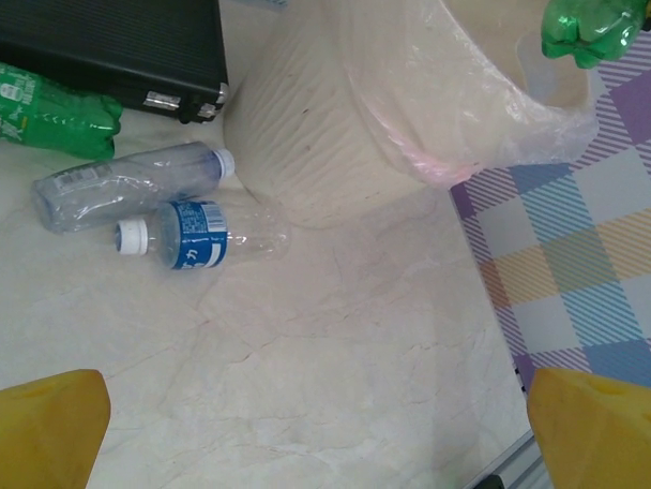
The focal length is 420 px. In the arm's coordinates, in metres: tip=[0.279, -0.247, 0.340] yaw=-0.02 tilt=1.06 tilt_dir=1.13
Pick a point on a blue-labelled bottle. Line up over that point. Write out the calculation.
Blue-labelled bottle: at (197, 237)
Going straight down, the gripper lands at: (78, 430)
Gap right in the picture ≈ 0.051 m
Gap up in the picture ≈ 0.153 m
Picture right, in the arm's axes = (cos(yaw), sin(yaw)) = (cos(-0.02), sin(-0.02)) = (1.000, -0.020)
Picture up, in the arm's axes = (-sin(yaw), cos(yaw)) = (0.020, 1.000)
Move = gap right × picture right + gap up × picture up = 0.051 × (1.000, -0.020) + 0.153 × (0.020, 1.000) = (0.054, 0.152) m
Target = tip + move = (0.279, -0.247) + (0.054, 0.152) = (0.333, -0.095) m
Length of the move = √(0.054² + 0.152²) = 0.161 m
Already lined up (within 0.02 m)? 0.161 ≥ 0.02, so no
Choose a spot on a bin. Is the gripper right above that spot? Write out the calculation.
Bin: at (299, 135)
Going straight down, the gripper lands at: (78, 430)
Gap right in the picture ≈ 0.110 m
Gap up in the picture ≈ 0.246 m
Picture right, in the arm's axes = (cos(yaw), sin(yaw)) = (cos(-0.02), sin(-0.02)) = (1.000, -0.020)
Picture up, in the arm's axes = (-sin(yaw), cos(yaw)) = (0.020, 1.000)
Move = gap right × picture right + gap up × picture up = 0.110 × (1.000, -0.020) + 0.246 × (0.020, 1.000) = (0.115, 0.244) m
Target = tip + move = (0.279, -0.247) + (0.115, 0.244) = (0.394, -0.003) m
Length of the move = √(0.115² + 0.244²) = 0.270 m
Lined up (within 0.02 m)? 0.270 ≥ 0.02, so no
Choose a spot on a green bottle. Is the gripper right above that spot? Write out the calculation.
Green bottle: at (43, 119)
Going straight down, the gripper lands at: (78, 430)
Gap right in the picture ≈ -0.086 m
Gap up in the picture ≈ 0.224 m
Picture right, in the arm's axes = (cos(yaw), sin(yaw)) = (cos(-0.02), sin(-0.02)) = (1.000, -0.020)
Picture up, in the arm's axes = (-sin(yaw), cos(yaw)) = (0.020, 1.000)
Move = gap right × picture right + gap up × picture up = -0.086 × (1.000, -0.020) + 0.224 × (0.020, 1.000) = (-0.082, 0.226) m
Target = tip + move = (0.279, -0.247) + (-0.082, 0.226) = (0.197, -0.021) m
Length of the move = √((-0.082)² + 0.226²) = 0.240 m
Lined up (within 0.02 m)? 0.240 ≥ 0.02, so no
